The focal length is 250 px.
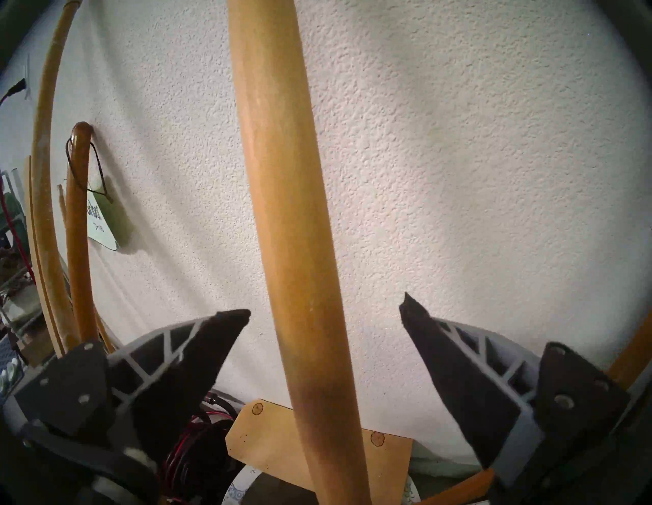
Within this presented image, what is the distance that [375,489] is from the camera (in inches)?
14.04

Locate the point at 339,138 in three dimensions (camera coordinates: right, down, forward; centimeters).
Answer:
(1.3, -8.6, 19.2)

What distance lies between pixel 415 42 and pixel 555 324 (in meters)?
0.28

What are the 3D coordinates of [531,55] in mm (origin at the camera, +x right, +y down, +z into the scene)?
(133, -123, 117)

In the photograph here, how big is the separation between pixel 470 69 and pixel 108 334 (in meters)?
1.31

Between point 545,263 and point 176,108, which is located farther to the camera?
point 176,108

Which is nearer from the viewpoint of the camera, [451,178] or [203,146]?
[451,178]

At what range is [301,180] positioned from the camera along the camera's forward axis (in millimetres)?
86

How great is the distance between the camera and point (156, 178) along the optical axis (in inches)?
11.40

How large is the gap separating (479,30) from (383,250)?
181mm

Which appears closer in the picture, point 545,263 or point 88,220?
point 545,263

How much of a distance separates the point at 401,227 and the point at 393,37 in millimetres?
141

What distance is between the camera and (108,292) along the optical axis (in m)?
0.59

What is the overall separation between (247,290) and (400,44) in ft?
1.02

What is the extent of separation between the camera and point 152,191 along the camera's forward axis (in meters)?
0.30

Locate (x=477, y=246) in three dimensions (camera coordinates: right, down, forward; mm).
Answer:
(129, -1, 196)

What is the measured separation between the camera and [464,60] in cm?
13.6

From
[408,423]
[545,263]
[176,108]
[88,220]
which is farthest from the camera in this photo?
[88,220]

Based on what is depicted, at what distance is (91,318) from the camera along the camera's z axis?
0.974 ft

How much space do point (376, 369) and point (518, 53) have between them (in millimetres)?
362

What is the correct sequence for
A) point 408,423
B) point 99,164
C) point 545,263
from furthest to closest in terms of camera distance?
point 408,423 > point 99,164 > point 545,263

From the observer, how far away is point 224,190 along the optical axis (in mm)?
260

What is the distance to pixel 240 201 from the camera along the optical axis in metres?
0.26
